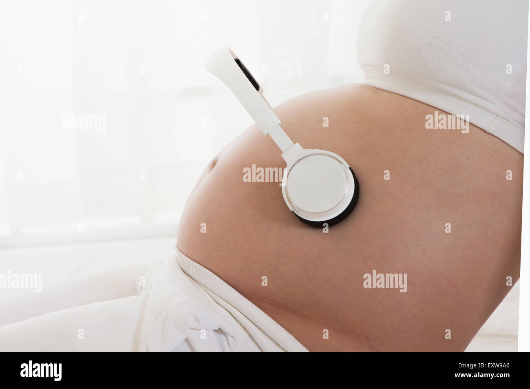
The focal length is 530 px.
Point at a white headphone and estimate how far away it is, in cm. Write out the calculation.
Location: (305, 168)
Opposite edges: (215, 52), (343, 219)
Size in the image = √((343 − 215)² + (219 − 52)²) = 210 px
True size ≈ 18.3 cm
Depth = focal length × true size ÷ size in the image = 530 × 18.3 ÷ 210 = 46.2 cm
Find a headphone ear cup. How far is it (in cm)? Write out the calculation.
Location: (342, 213)
Opposite edges: (312, 226), (358, 193)
Size in the image = √((358 − 312)² + (226 − 193)²) = 57 px
True size ≈ 4.9 cm
Depth = focal length × true size ÷ size in the image = 530 × 4.9 ÷ 57 = 45.6 cm
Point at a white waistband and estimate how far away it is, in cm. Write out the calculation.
Location: (241, 309)
Opposite edges: (175, 248), (307, 351)
Size in the image = √((307 − 175)² + (351 − 248)²) = 167 px
True size ≈ 15.0 cm
Depth = focal length × true size ÷ size in the image = 530 × 15.0 ÷ 167 = 47.6 cm
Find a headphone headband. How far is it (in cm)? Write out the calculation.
Location: (247, 93)
Opposite edges: (215, 51), (288, 148)
Size in the image = √((288 − 215)² + (148 − 51)²) = 121 px
True size ≈ 10.7 cm
Depth = focal length × true size ÷ size in the image = 530 × 10.7 ÷ 121 = 46.9 cm
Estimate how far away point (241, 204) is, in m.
0.504
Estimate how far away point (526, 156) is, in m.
0.473
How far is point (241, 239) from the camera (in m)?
0.494
